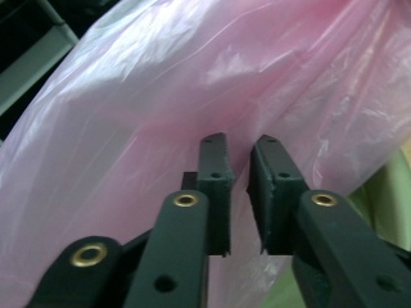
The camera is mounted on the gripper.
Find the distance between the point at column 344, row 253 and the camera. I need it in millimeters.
52 mm.
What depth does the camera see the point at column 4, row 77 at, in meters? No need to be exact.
1.62 m.
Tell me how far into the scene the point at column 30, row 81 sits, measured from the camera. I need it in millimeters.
1689 mm.
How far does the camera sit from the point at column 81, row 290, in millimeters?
49 mm.
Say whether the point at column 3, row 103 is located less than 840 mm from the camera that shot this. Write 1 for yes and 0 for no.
0
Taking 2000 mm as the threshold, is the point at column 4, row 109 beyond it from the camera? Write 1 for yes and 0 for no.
0
